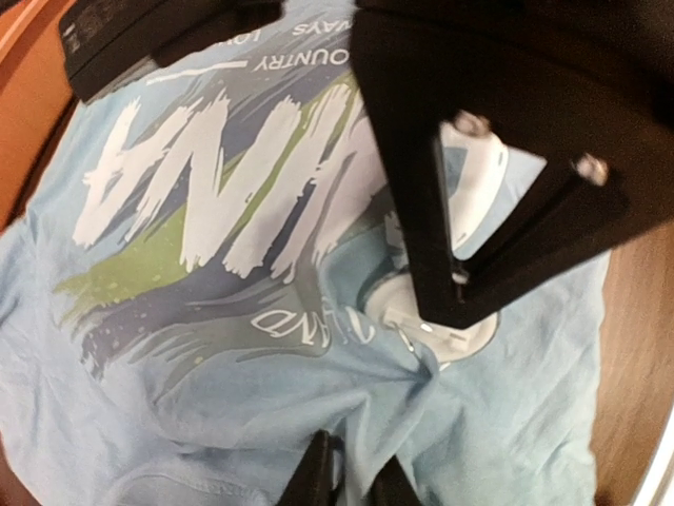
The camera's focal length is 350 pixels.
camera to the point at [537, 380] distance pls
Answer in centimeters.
11.5 cm.
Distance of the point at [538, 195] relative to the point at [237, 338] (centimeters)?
11.2 cm.
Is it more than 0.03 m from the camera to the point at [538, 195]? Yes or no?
Yes.
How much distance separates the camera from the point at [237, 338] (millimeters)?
129 mm.
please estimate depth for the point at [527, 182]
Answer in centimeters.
14.5 cm.
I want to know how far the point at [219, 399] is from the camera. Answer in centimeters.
11.4 cm.
